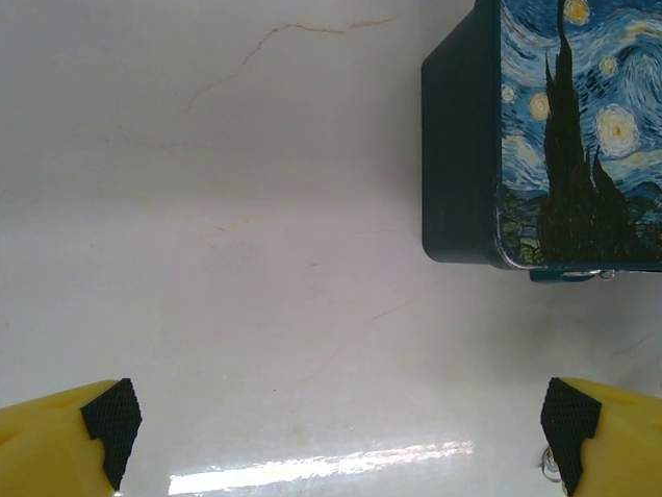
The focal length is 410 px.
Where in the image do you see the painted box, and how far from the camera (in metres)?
(538, 133), 0.170 metres

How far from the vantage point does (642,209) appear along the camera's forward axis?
0.18 m

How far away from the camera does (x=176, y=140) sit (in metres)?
0.21

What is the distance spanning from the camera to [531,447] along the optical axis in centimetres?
25.0

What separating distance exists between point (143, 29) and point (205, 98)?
4.5 cm

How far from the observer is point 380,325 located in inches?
9.05

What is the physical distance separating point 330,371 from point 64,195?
0.528 ft

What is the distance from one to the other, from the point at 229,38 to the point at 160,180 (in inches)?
3.32

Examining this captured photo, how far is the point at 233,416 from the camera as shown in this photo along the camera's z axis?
0.21 metres

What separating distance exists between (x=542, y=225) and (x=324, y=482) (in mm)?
172

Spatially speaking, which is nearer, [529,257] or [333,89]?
[529,257]

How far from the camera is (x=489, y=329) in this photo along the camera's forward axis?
0.805ft

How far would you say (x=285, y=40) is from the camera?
0.729 ft

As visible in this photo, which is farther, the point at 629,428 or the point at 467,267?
the point at 467,267

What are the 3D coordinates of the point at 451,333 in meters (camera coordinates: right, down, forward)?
(0.070, 0.050, 0.240)

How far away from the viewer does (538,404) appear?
0.25 meters

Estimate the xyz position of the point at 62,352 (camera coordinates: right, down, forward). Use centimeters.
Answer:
(-12.8, 5.0, 19.4)

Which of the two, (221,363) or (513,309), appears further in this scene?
(513,309)
